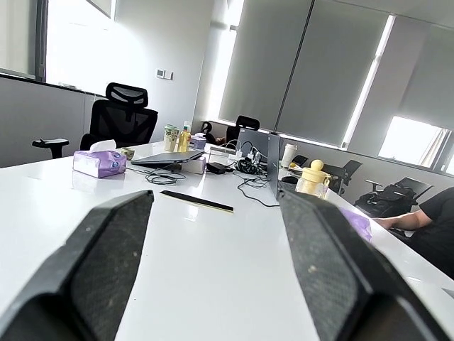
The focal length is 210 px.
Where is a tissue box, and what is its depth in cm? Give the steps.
Pixel: (95, 163)
Edge pixels: (99, 151), (99, 177)
Size in the image = 177 − 151 = 26 px
True size ≈ 8.0 cm
Distance = focal length × true size ÷ size in the image = 210 × 8.0 ÷ 26 = 64.6 cm
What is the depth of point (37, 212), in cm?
40.0
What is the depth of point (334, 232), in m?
0.063
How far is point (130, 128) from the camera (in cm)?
163.7
